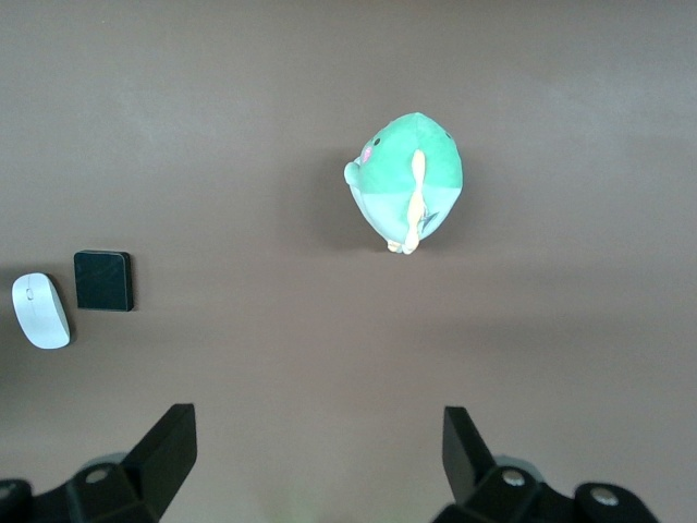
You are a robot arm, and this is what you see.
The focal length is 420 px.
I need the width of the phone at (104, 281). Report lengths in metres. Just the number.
0.078
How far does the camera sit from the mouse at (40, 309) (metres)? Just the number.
0.581
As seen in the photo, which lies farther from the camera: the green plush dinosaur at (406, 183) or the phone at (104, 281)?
phone
